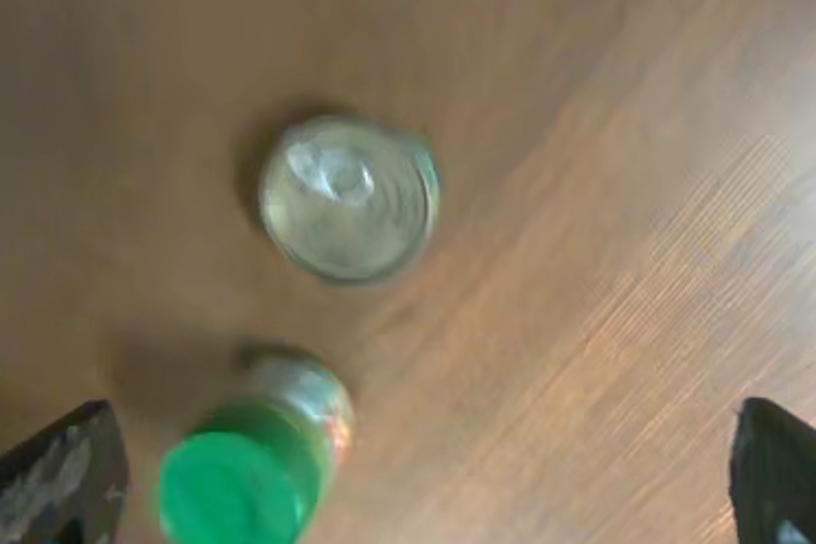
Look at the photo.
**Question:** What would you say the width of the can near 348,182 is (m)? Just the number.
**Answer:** 0.079

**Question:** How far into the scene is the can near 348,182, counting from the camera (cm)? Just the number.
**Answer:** 31.5

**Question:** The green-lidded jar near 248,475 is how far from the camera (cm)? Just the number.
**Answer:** 29.0

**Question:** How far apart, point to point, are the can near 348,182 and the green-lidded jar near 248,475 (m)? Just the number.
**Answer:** 0.129

